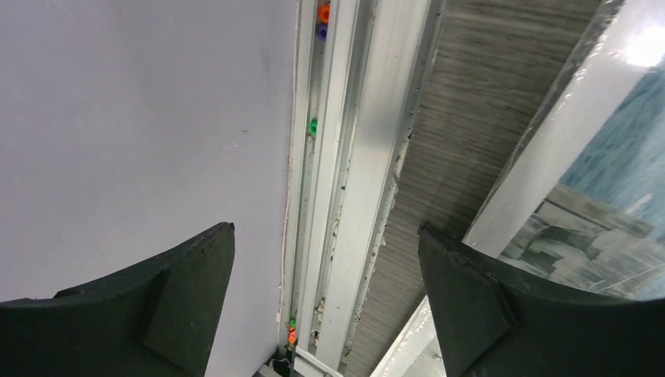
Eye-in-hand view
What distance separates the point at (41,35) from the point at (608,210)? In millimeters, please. Roughly 182 millimeters.
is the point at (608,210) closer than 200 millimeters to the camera Yep.
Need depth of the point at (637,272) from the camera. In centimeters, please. Roughly 11.3 centimeters.
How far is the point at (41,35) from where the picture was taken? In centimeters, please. Roughly 9.7 centimeters.
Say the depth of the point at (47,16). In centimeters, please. Roughly 9.6 centimeters.
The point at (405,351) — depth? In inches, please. Roughly 7.5 inches.
